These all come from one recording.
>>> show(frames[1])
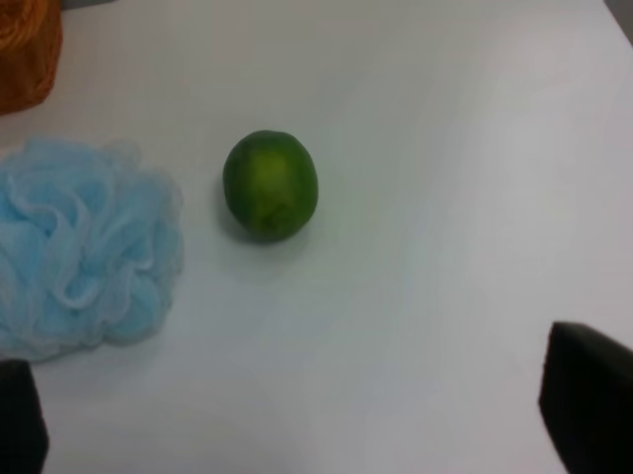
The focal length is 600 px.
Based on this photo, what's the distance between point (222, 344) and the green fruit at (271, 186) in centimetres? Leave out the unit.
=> 8.3
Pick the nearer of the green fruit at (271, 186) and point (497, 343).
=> point (497, 343)
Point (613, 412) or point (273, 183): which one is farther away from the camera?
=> point (273, 183)
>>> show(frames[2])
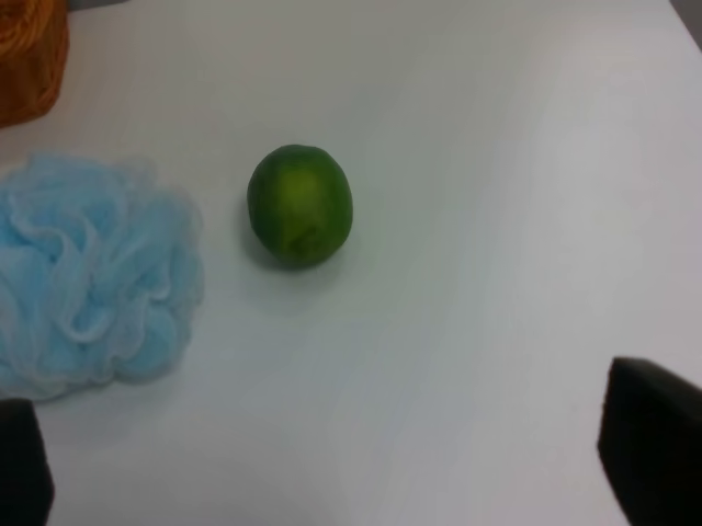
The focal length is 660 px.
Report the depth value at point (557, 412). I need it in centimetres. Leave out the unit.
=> 10.8
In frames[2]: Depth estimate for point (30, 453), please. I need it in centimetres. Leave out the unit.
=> 9.6
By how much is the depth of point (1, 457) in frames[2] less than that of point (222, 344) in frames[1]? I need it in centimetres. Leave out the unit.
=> 20.7
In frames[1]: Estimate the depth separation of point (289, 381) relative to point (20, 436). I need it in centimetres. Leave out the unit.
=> 19.8
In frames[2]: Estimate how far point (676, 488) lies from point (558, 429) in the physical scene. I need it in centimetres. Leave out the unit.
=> 2.7
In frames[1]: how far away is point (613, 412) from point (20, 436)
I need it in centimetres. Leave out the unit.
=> 8.7
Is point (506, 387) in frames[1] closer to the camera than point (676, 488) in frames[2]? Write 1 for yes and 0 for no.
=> 0
